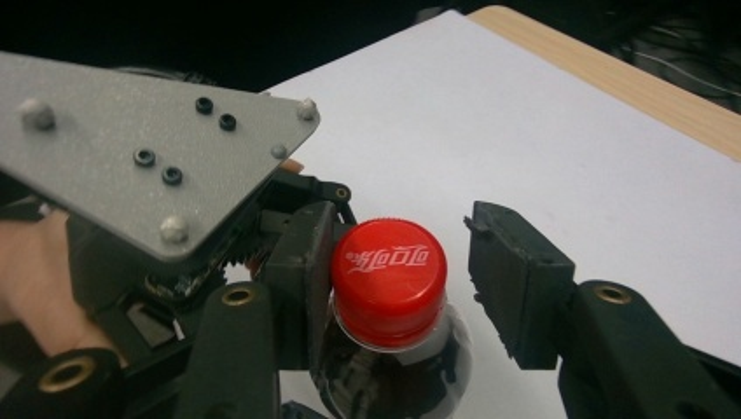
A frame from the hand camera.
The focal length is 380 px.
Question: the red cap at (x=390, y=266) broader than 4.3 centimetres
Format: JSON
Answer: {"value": false}

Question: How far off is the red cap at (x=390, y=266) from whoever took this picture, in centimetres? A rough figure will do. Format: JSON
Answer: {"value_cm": 9}

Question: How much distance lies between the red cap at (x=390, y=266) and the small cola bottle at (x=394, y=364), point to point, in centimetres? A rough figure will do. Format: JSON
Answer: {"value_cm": 3}

